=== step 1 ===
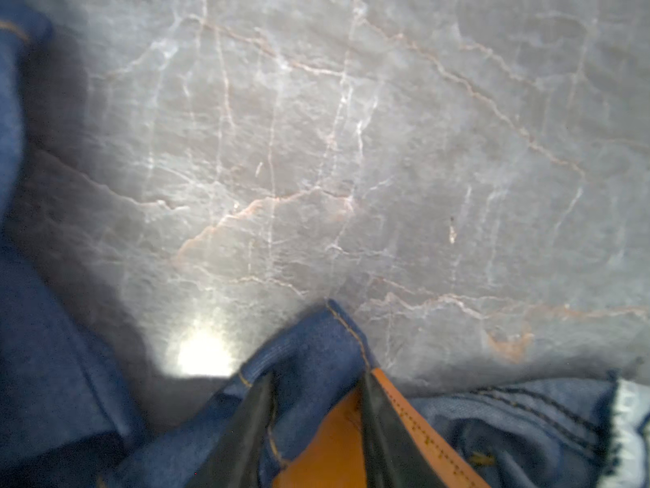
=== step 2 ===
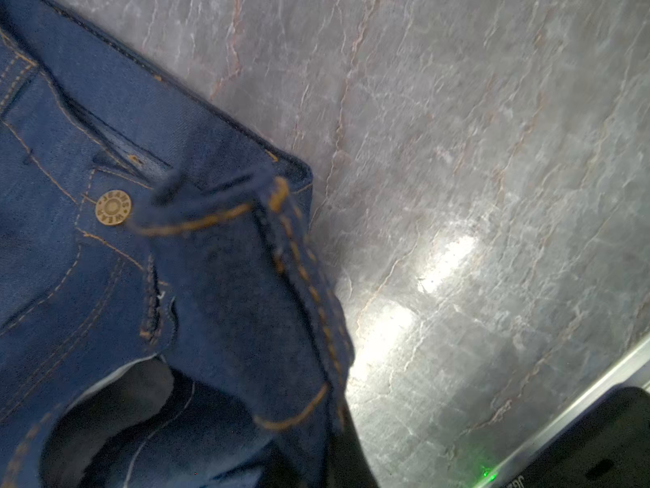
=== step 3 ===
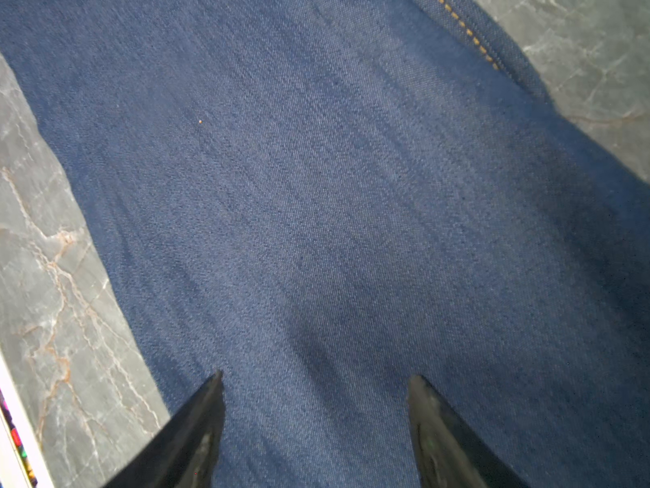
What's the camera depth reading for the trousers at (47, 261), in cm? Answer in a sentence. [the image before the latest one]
The camera sees the trousers at (47, 261) at a depth of 15.9 centimetres.

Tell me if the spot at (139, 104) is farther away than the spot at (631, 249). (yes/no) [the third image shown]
Yes.

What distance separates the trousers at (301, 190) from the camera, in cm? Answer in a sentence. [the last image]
The trousers at (301, 190) sit 12.8 centimetres from the camera.

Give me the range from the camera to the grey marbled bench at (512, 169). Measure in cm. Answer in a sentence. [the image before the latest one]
The photo places the grey marbled bench at (512, 169) at a depth of 13.7 centimetres.

